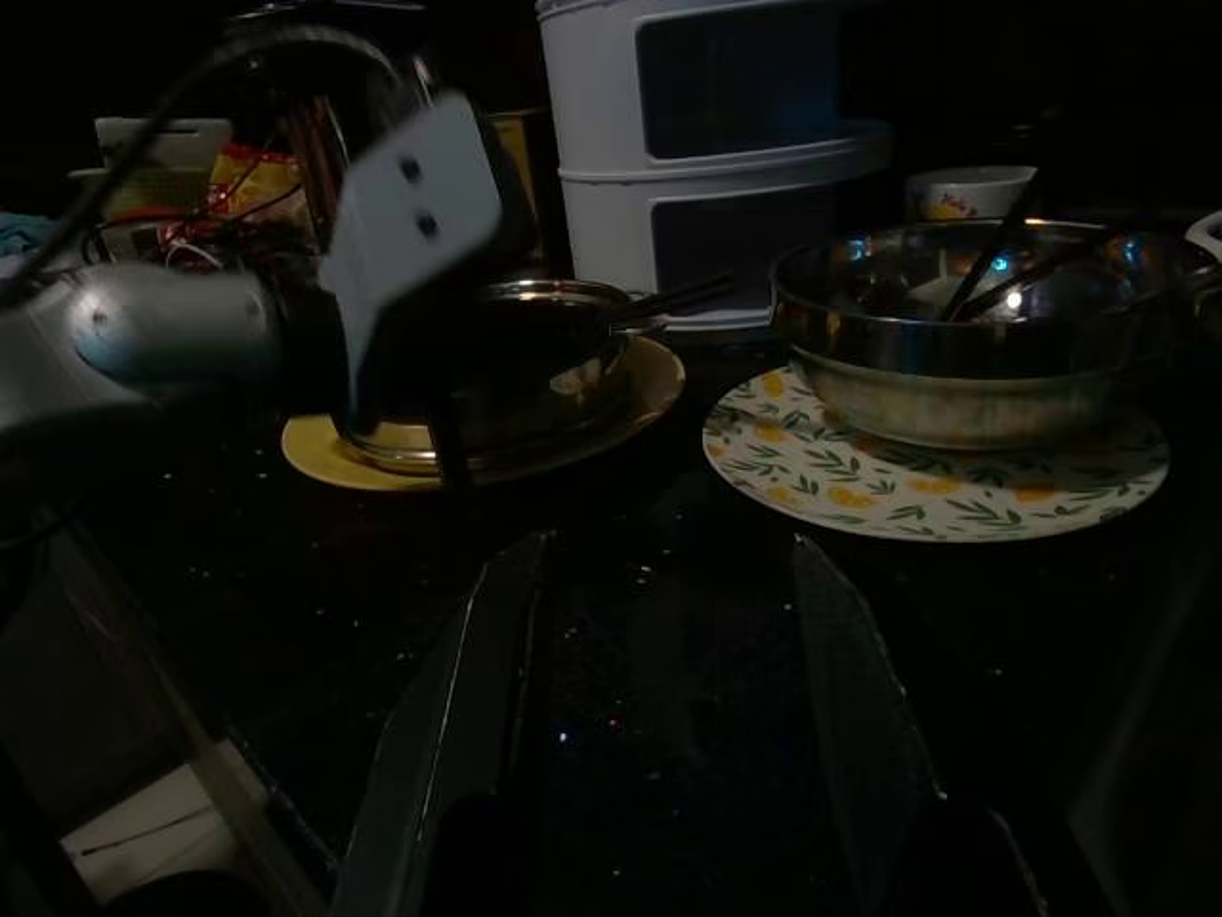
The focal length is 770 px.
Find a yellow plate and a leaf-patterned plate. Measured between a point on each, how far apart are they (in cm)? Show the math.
Yellow plate: at (335, 457), depth ≈ 37.9 cm
Leaf-patterned plate: at (936, 469), depth ≈ 31.1 cm
Difference in the image plane ≈ 26.9 cm
Depth difference = 37.9 - 31.1 = 6.8 cm
Straight-line distance = sqrt(difference in the image plane^2 + depth difference^2) = sqrt(26.9^2 + 6.8^2) = 27.7 cm
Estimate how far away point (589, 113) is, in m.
0.496
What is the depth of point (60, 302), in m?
0.228
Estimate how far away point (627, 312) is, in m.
0.349
